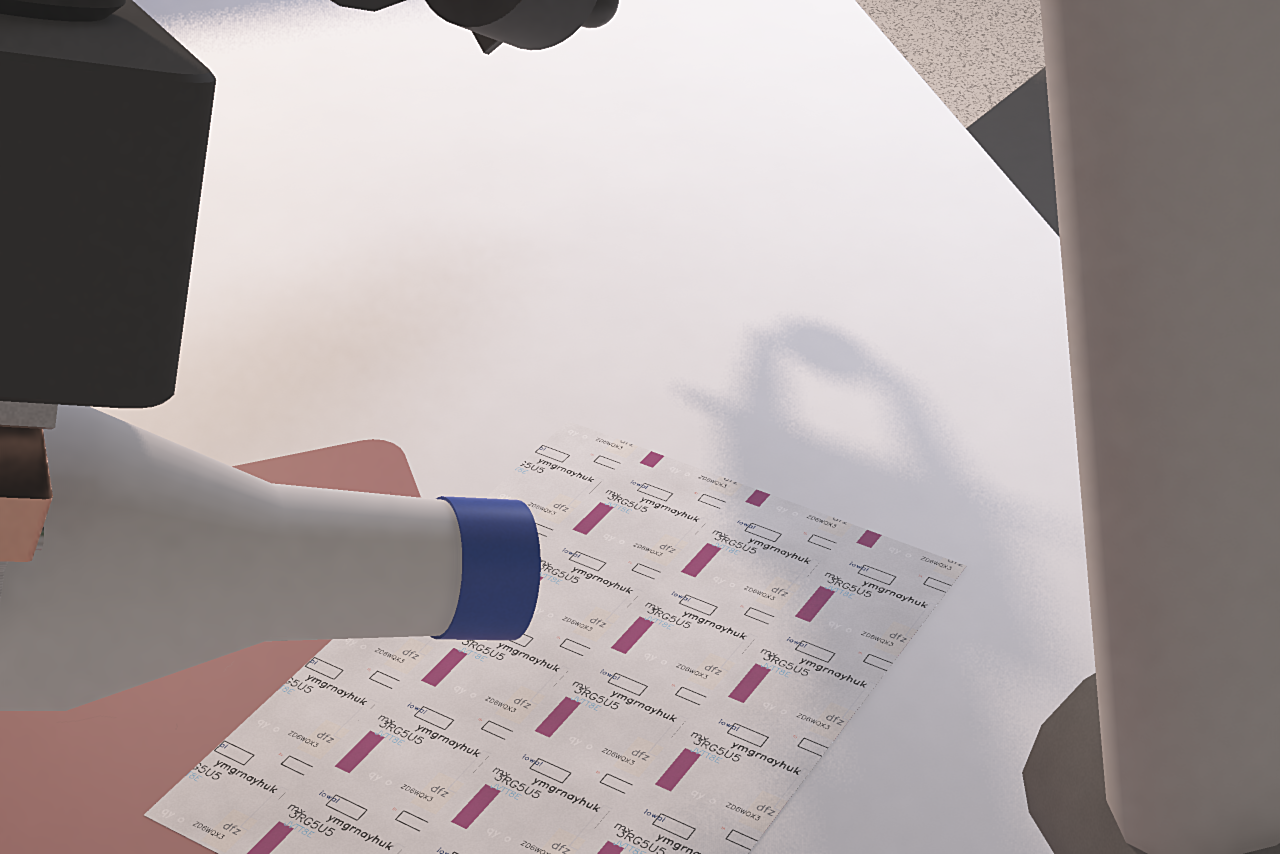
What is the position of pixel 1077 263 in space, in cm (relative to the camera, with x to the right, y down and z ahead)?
(9.2, -3.4, 44.1)

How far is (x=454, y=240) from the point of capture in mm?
1150

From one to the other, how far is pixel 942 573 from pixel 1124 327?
491mm

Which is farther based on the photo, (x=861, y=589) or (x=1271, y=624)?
(x=861, y=589)

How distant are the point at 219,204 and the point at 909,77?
0.425m

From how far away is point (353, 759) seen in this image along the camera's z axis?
0.837 metres

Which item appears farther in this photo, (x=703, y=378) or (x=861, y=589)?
(x=703, y=378)

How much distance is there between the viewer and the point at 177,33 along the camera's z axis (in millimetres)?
1360

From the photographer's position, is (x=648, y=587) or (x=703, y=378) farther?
(x=703, y=378)

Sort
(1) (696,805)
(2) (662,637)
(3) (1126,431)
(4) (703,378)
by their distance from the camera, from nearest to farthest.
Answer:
(3) (1126,431) → (1) (696,805) → (2) (662,637) → (4) (703,378)

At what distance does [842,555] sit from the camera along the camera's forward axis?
0.931 meters

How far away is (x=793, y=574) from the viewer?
36.28 inches

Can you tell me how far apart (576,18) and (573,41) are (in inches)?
11.68

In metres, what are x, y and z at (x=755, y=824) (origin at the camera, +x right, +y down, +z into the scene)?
(0.044, 0.152, 0.805)

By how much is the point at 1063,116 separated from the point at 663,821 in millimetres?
448

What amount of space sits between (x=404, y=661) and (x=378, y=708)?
2.9 cm

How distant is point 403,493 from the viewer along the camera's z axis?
3.191ft

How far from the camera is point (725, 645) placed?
0.886 meters

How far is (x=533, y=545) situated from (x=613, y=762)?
41.2 centimetres

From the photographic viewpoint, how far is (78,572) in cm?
38.1

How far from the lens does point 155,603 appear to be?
39.2cm

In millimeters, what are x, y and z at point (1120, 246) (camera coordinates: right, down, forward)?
(97, -36, 424)

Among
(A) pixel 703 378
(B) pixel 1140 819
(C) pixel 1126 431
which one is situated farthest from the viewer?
(A) pixel 703 378
